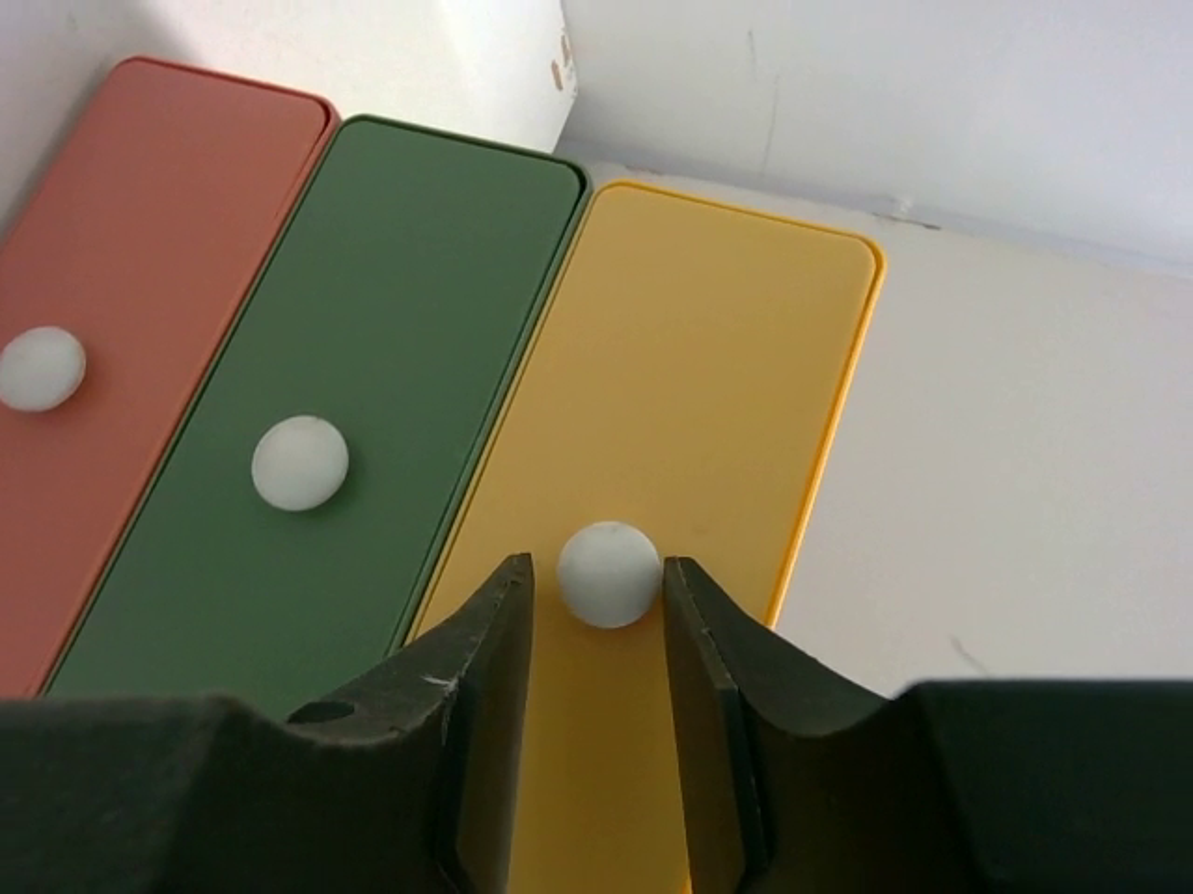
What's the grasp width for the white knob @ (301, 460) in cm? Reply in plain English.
A gripper closing on the white knob @ (301, 460) needs an opening of about 2.1 cm.
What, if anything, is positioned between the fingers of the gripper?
The round white knob on the yellow panel is between the fingers, although it is not clear whether it is firmly gripped.
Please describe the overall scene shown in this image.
Three rounded rectangular panels, coloured red, green and yellow, lie side by side against a pale surface, and each bears a round white knob. A dark two-fingered gripper extends from the bottom of the view, with its fingers on either side of the knob on the yellow panel. Plain whitish surfaces with a few marks surround the panels.
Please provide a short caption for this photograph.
Robot gripper at colored panels with knobs
